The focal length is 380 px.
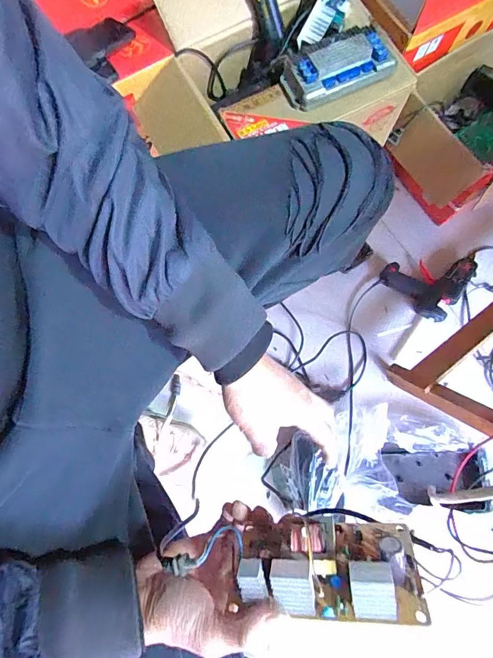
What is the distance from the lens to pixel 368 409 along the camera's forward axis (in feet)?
2.438

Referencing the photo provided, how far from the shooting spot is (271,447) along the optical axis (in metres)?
0.366

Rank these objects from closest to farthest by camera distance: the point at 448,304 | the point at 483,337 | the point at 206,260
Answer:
the point at 206,260, the point at 483,337, the point at 448,304

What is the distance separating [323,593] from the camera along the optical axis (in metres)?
0.294

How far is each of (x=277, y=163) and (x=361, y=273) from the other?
0.539m

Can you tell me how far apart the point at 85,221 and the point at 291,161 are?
18.1 cm

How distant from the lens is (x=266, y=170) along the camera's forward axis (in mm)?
342

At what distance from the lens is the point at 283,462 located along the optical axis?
25.86 inches

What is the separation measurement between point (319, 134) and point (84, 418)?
1.072 ft

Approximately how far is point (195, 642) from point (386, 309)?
27.15 inches

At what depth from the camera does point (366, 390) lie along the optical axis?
0.775m

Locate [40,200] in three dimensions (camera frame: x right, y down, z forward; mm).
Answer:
(-144, -89, 265)

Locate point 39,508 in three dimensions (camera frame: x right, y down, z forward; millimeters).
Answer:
(-177, 154, 326)

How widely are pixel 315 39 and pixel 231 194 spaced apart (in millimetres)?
450

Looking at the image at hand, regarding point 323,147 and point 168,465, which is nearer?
point 323,147

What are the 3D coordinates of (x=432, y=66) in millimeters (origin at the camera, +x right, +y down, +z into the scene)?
(362, -509, 740)

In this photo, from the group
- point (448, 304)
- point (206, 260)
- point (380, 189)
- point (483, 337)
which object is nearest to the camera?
point (206, 260)

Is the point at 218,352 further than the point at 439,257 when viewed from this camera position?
No

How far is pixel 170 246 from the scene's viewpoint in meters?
0.296

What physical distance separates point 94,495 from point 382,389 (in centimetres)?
59.6

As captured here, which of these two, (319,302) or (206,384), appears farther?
(319,302)

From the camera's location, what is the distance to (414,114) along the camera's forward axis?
698 millimetres

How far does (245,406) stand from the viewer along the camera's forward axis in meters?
0.336
